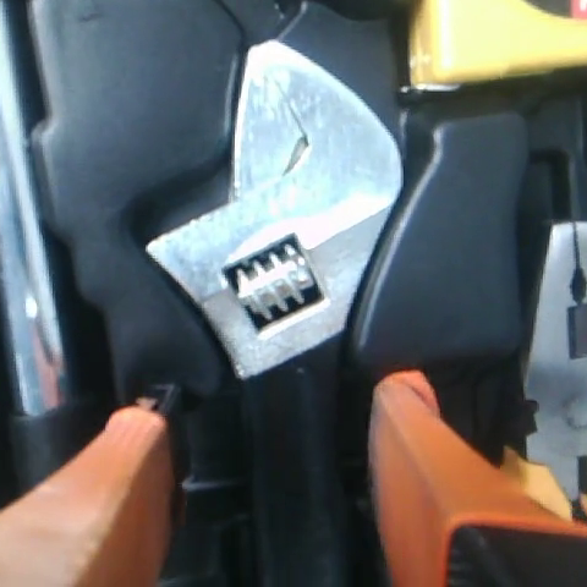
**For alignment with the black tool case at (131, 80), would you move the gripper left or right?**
Left, as far as I can tell.

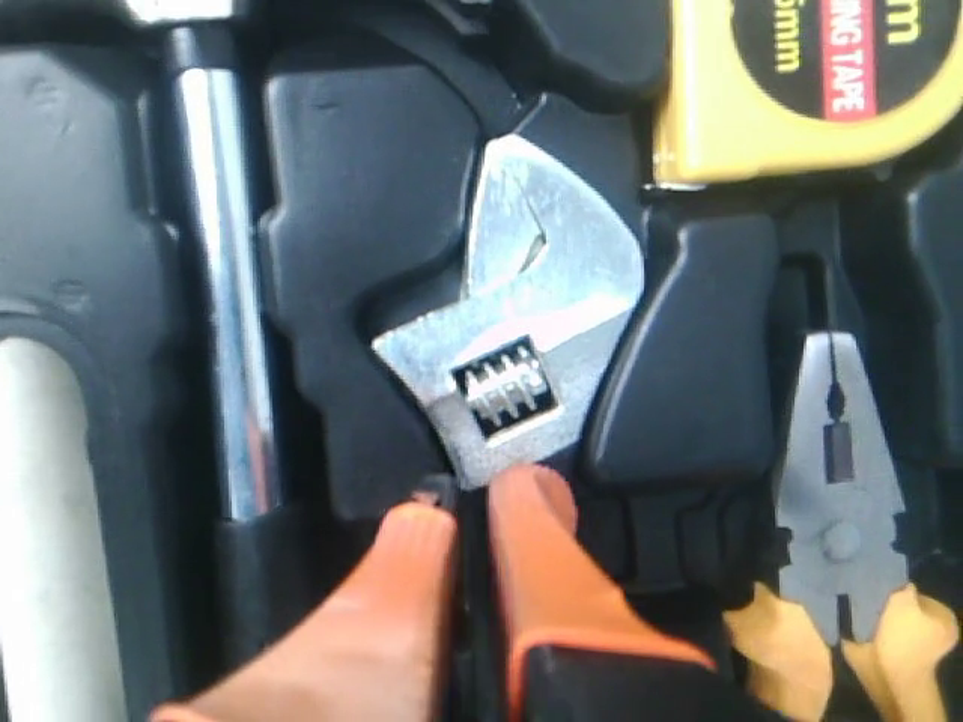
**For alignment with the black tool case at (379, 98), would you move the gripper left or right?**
Left, as far as I can tell.

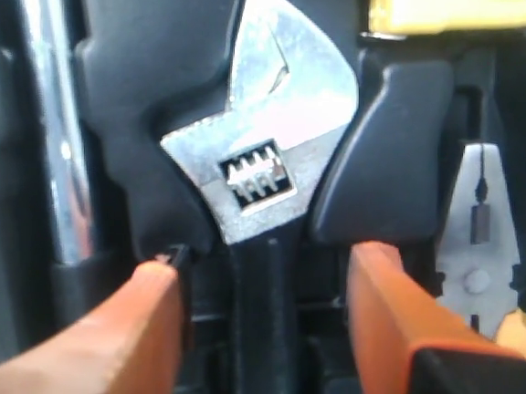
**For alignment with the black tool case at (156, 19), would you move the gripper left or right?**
Left, as far as I can tell.

